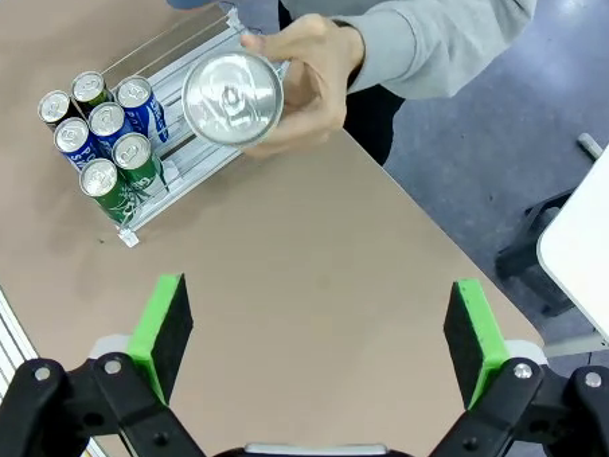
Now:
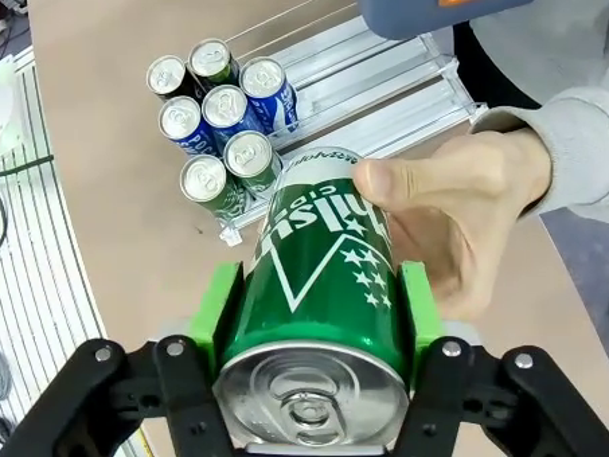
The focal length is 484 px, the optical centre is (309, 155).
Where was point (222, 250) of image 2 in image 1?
[124, 252]
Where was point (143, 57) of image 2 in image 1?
[30, 103]
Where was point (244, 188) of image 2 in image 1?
[132, 188]
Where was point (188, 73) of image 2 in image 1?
[72, 103]
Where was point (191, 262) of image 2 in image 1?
[99, 268]
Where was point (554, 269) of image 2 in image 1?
[407, 206]
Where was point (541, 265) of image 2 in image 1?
[394, 205]
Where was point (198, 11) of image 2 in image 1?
[69, 62]
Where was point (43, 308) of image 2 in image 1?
out of view
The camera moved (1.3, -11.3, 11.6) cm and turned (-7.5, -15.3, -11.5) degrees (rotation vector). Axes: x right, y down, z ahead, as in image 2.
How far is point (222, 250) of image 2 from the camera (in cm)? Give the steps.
Same point in image 1: (124, 252)
Lens distortion: too large to triangulate
Depth by eye ≈ 62.3 cm
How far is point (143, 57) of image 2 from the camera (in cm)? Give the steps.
Same point in image 1: (30, 103)
Lens distortion: too large to triangulate
Depth by eye ≈ 73.0 cm
